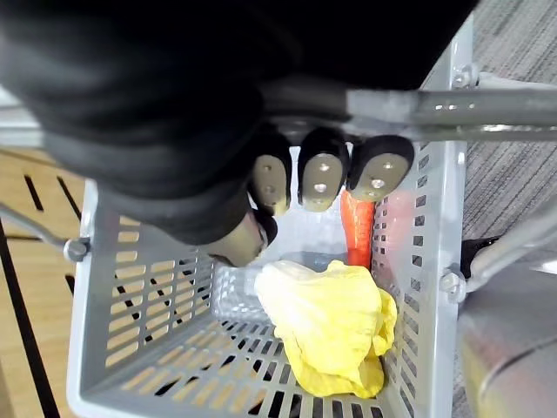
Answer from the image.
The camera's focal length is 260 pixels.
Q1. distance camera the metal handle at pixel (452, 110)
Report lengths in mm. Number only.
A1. 65

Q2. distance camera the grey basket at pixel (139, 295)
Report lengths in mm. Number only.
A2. 252

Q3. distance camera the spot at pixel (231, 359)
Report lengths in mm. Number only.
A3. 278

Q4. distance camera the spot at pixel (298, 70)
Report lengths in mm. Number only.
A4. 60

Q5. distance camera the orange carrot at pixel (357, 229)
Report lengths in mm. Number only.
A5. 314

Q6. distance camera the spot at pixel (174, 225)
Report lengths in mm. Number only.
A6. 69

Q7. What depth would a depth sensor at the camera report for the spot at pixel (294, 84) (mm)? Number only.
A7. 63

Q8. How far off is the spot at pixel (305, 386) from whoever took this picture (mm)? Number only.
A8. 229

